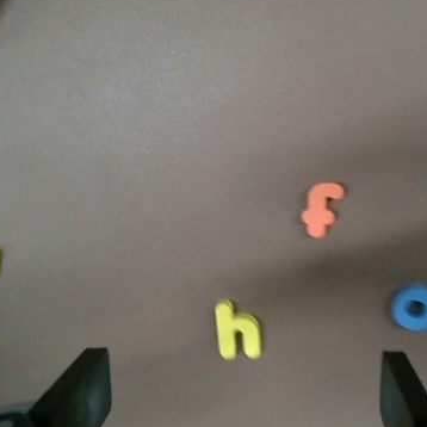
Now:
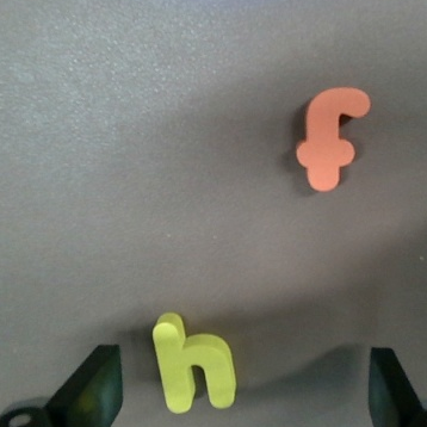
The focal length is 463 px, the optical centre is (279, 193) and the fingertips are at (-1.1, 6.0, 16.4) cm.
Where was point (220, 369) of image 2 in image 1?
[252, 335]
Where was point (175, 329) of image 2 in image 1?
[228, 308]
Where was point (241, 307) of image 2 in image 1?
[267, 297]
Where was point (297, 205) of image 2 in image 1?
[301, 243]
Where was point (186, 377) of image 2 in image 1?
[233, 338]
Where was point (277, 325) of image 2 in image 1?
[287, 310]
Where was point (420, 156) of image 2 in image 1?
[371, 220]
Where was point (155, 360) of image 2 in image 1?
[215, 325]
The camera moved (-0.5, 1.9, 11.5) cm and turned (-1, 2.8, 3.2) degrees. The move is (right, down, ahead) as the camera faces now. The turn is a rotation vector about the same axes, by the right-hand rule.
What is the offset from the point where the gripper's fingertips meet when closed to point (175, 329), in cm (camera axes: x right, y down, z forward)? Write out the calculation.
In image 1: (228, 308)
Lens distortion: small
With the camera's turn undone = (228, 308) rotated by (1, -2.8, -3.2) degrees = (212, 303)
Disparity in x = 212 - 175 = 37 px
Pixels from centre = 212 - 279 = -67 px
Depth = (focal length * move right - pixels from centre * move ahead) / disparity = (463 * (-0.5) - (-67) * 11.5) / 37 = (-231.5 - (-770.5)) / 37 = 539 / 37 = 14.6 cm
Right of the camera = (x - centre x) * depth / focal length = (175 - 279) * 14.6 / 463 = -3.3 cm
Down from the camera = (y - centre y) * depth / focal length = (329 - 193) * 14.6 / 463 = 4.3 cm
Offset = (right, down, depth) - fingertips = (-3.3, 4.3, 14.6) - (-1.1, 6.0, 16.4) = (-2.2, -1.7, -1.8) cm
Would the fingertips close on that exact spot? no
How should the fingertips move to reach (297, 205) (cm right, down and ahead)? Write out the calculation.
In image 1: (301, 243)
Lens distortion: small
With the camera's turn undone = (301, 243) rotated by (1, -2.8, -3.2) degrees = (281, 234)
Disparity in y = 234 - 205 = 29 px
Pixels from centre = 234 - 193 = 41 px
Depth = (focal length * move down - pixels from centre * move ahead) / disparity = (463 * 1.9 - 41 * 11.5) / 29 = (879.7 - 471.5) / 29 = 408.2 / 29 = 14.1 cm
Right of the camera = (x - centre x) * depth / focal length = (297 - 279) * 14.1 / 463 = 0.5 cm
Down from the camera = (y - centre y) * depth / focal length = (205 - 193) * 14.1 / 463 = 0.4 cm
Offset = (right, down, depth) - fingertips = (0.5, 0.4, 14.1) - (-1.1, 6.0, 16.4) = (1.6, -5.6, -2.3) cm
Would the fingertips close on that exact spot? no
